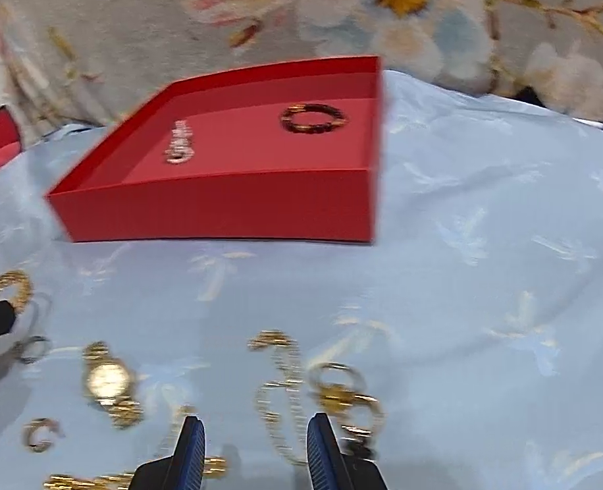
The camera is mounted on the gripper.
Which is farther away in this picture, the surface at (x=517, y=132) or the surface at (x=173, y=112)? the surface at (x=173, y=112)
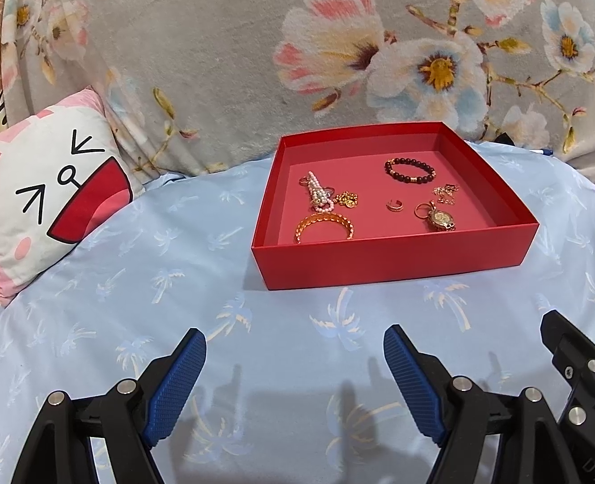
Which is farther away in this picture, the surface at (x=175, y=448) or the surface at (x=456, y=254)? the surface at (x=456, y=254)
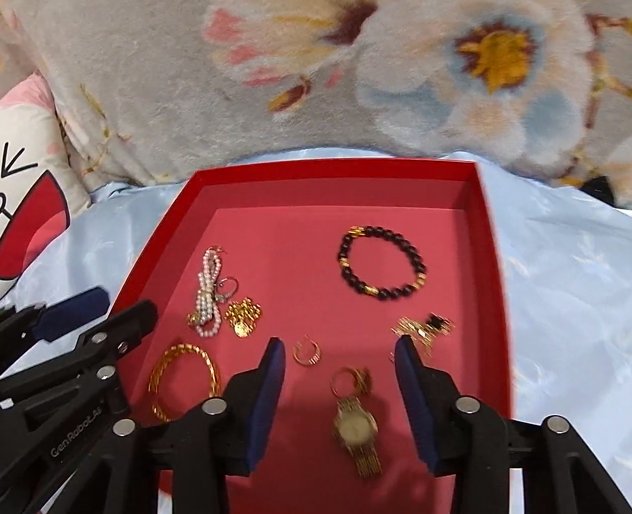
Which is farther away in this picture, the surface at (x=474, y=386) or the surface at (x=389, y=122)? the surface at (x=389, y=122)
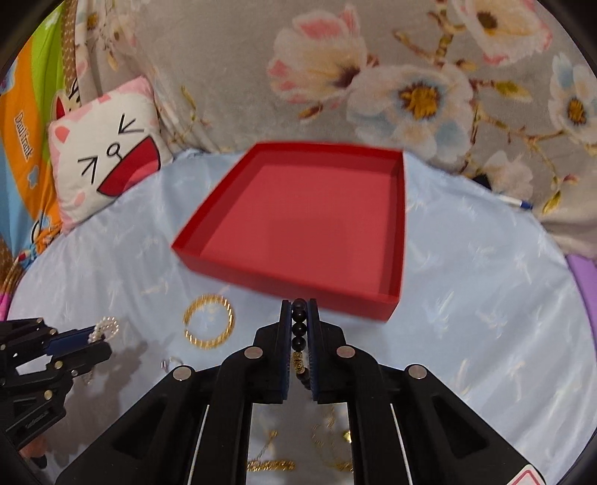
Which is farther away in this picture, the surface at (x=219, y=289) or the surface at (x=318, y=416)? the surface at (x=219, y=289)
